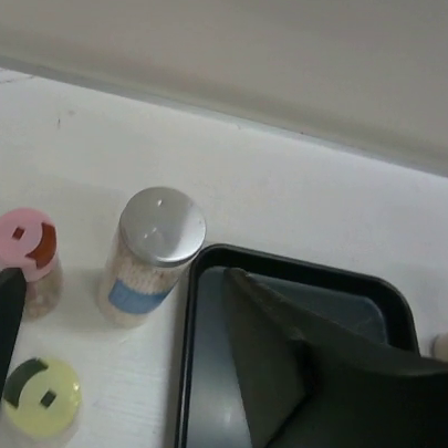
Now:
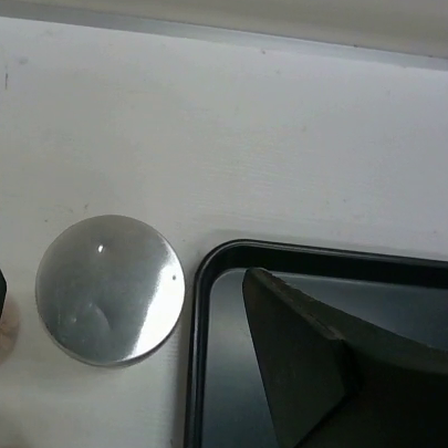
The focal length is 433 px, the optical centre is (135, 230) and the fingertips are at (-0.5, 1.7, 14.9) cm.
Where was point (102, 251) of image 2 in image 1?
[161, 204]
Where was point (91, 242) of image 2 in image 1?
[155, 199]
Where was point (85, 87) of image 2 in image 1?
[116, 136]
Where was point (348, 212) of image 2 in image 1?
[295, 238]
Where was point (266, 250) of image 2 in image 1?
[238, 254]
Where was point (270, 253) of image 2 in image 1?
[241, 257]
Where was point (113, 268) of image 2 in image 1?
[167, 213]
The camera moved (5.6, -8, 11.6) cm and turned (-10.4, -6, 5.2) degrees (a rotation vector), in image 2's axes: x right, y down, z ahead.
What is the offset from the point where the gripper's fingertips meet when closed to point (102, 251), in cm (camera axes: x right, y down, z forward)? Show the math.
Match in image 1: (161, 204)
Lens distortion: small
Corrected for the turn = (161, 204) rotated by (10.4, 6, -5.2) degrees = (202, 118)
Disparity in y = 118 - 251 = -133 px
Pixels from centre = 118 - 230 = -112 px
Depth = (focal length × move down - pixels from centre × move ahead) / disparity = (433 × (-8) - (-112) × 11.6) / (-133) = (-3464 - (-1299.2)) / (-133) = -2164.8 / (-133) = 16.3 cm
Right of the camera = (x - centre x) × depth / focal length = (102 - 135) × 16.3 / 433 = -1.2 cm
Down from the camera = (y - centre y) × depth / focal length = (251 - 230) × 16.3 / 433 = 0.8 cm
From the fingertips = (right, down, depth) - fingertips = (-1.2, 0.8, 16.3) - (-0.5, 1.7, 14.9) = (-0.7, -0.9, 1.4) cm
Between the fingers? maybe
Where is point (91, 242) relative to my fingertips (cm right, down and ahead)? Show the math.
Match in image 1: (155, 199)
Lens distortion: small
Corrected for the turn = (155, 199) rotated by (10.4, 6, -5.2) degrees = (196, 113)
Disparity in y = 113 - 242 = -129 px
Pixels from centre = 113 - 230 = -117 px
Depth = (focal length × move down - pixels from centre × move ahead) / disparity = (433 × (-8) - (-117) × 11.6) / (-129) = (-3464 - (-1357.2)) / (-129) = -2106.8 / (-129) = 16.3 cm
Right of the camera = (x - centre x) × depth / focal length = (91 - 135) × 16.3 / 433 = -1.7 cm
Down from the camera = (y - centre y) × depth / focal length = (242 - 230) × 16.3 / 433 = 0.5 cm
From the fingertips = (right, down, depth) - fingertips = (-1.7, 0.5, 16.3) - (-0.5, 1.7, 14.9) = (-1.2, -1.2, 1.4) cm
Between the fingers? no
